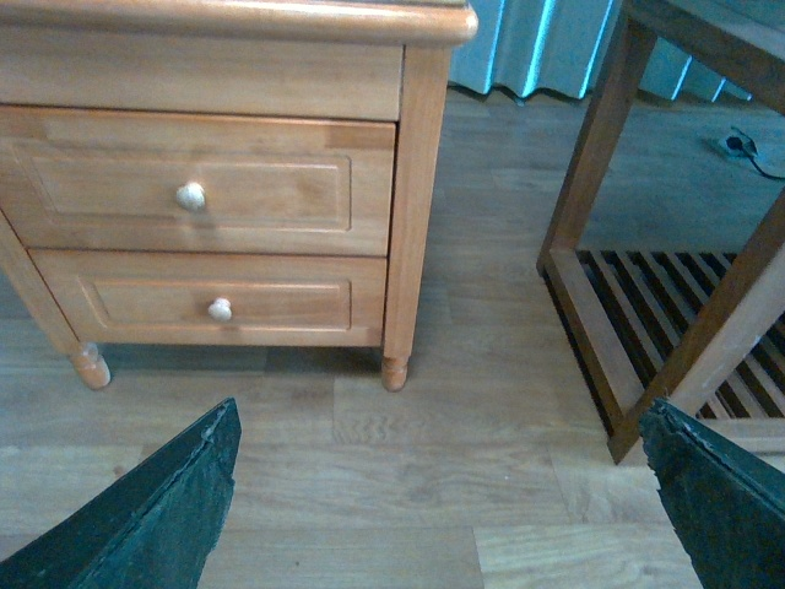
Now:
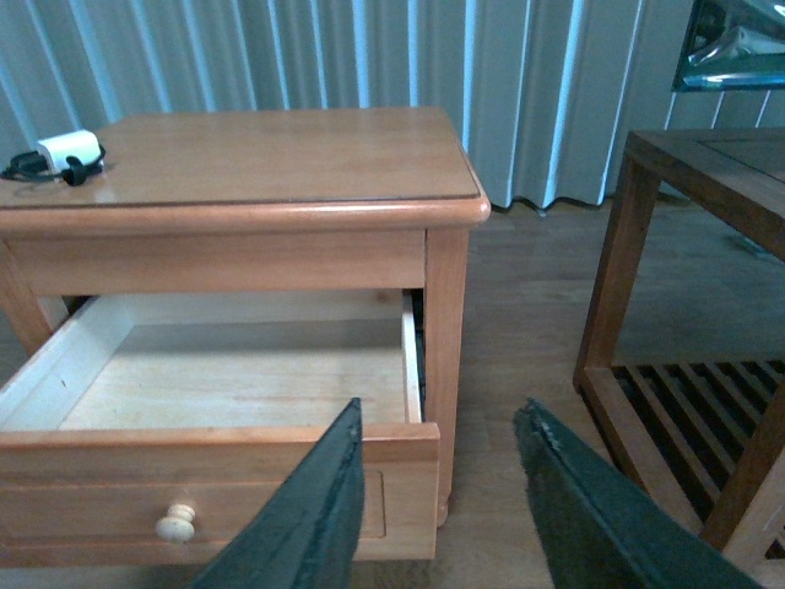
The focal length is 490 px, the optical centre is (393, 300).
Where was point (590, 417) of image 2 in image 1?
[550, 298]
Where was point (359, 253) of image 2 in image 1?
[328, 70]
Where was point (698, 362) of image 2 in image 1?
[659, 251]
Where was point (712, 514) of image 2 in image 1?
[655, 378]
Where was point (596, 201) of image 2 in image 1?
[577, 95]
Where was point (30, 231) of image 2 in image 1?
out of view
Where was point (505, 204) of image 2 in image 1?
[484, 90]
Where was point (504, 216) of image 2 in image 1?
[481, 104]
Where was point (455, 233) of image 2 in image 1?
[436, 53]
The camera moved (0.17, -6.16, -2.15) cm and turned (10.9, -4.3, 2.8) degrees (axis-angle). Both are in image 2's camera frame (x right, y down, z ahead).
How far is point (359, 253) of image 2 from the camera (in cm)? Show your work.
In image 1: (328, 70)
Lens distortion: small
Corrected for the turn = (328, 70) rotated by (-10.9, 4.3, -2.8) degrees = (360, 179)
Parallax in y = 179 − 253 = -74 px
Pixels from centre = 179 − 300 = -121 px
Depth = (focal length × move down − pixels from centre × move ahead) / parallax = (490 × (-6.16) − (-121) × (-2.15)) / (-74) = (-3018.4 − 260.15) / (-74) = -3278.55 / (-74) = 44.3 cm
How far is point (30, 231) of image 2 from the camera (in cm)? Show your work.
In image 1: out of view, so can't triangulate
Estimated depth ≈ 41.1 cm
